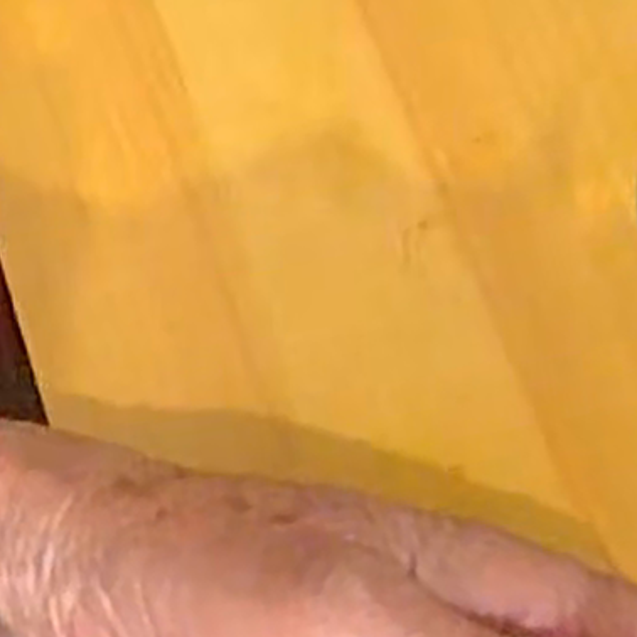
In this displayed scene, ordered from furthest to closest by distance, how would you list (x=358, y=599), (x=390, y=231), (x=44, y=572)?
(x=390, y=231) → (x=44, y=572) → (x=358, y=599)

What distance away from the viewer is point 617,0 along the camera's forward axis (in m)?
0.320

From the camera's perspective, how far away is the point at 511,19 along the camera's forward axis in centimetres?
32.0

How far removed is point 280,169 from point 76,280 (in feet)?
0.179

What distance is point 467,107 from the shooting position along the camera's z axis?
1.023 feet

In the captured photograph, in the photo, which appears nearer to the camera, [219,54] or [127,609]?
[127,609]

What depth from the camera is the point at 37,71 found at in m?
0.323

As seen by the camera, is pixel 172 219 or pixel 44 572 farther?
pixel 172 219

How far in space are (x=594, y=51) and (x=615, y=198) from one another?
3.9 centimetres

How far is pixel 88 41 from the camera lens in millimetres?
325

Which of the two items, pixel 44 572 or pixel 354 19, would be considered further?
pixel 354 19

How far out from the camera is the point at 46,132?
1.040 feet

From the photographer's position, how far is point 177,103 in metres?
0.317

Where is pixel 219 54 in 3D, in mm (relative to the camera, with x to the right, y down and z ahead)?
(-24, -64, 321)

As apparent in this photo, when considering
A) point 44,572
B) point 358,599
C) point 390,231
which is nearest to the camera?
point 358,599

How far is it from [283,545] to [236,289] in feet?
0.319

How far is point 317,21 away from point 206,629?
165 mm

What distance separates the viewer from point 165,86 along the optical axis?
31.9cm

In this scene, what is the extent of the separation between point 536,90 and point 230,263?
0.271ft

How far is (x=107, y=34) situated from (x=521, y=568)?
0.176 metres

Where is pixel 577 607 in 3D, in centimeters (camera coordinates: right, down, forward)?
(4.2, 4.7, 21.7)

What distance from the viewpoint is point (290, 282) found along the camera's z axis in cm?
29.9

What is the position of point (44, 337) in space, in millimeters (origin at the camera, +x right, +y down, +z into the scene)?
(-64, 4, 300)
